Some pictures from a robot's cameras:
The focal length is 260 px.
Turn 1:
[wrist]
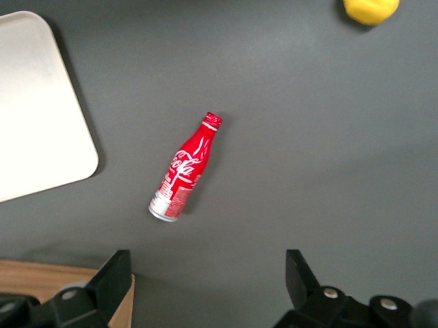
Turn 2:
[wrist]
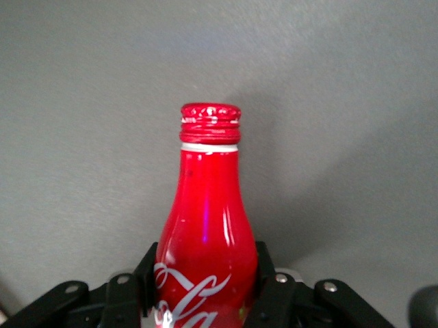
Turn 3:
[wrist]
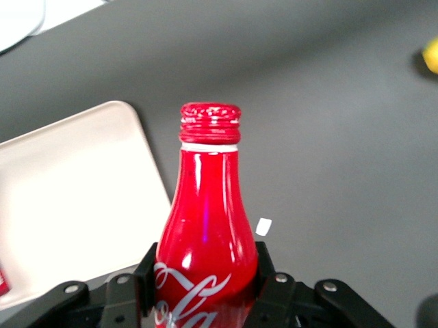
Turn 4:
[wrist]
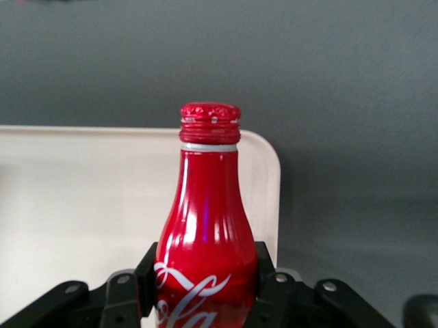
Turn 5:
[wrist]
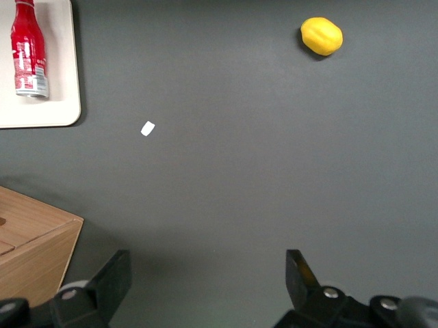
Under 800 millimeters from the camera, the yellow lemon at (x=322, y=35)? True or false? True.
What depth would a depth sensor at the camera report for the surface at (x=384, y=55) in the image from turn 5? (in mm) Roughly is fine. Close to 523 millimeters.
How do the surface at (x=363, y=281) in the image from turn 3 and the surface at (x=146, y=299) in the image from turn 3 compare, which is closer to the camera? I'd say the surface at (x=146, y=299) in the image from turn 3.
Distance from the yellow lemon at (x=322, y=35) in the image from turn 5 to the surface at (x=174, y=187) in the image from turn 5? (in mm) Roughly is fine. It's about 409 millimeters.
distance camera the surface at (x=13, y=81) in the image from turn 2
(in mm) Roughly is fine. I'd estimate 156 millimeters.
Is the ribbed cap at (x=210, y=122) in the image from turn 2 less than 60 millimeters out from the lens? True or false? False.
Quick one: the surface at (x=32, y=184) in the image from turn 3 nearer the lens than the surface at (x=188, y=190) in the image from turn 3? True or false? False.
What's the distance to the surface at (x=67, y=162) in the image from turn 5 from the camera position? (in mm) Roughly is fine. Estimated at 547 millimeters.
